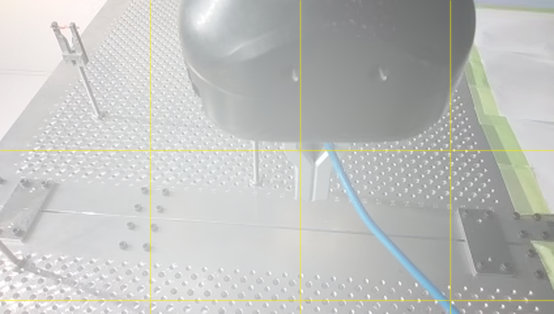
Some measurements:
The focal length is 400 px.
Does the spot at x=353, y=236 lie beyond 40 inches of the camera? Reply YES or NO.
NO.
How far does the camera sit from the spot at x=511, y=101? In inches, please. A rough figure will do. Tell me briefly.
It's 29 inches away.
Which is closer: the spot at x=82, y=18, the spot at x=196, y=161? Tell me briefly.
The spot at x=196, y=161 is closest.
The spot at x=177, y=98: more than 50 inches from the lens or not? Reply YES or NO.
NO.
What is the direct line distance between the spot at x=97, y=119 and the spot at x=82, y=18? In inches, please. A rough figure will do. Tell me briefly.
The distance is about 48 inches.
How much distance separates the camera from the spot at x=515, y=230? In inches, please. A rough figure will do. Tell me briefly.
It's roughly 21 inches from the lens.
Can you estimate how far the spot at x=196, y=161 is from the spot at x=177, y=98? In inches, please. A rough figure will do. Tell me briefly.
They're about 6 inches apart.
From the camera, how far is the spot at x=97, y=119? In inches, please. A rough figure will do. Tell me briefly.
It's roughly 26 inches from the lens.
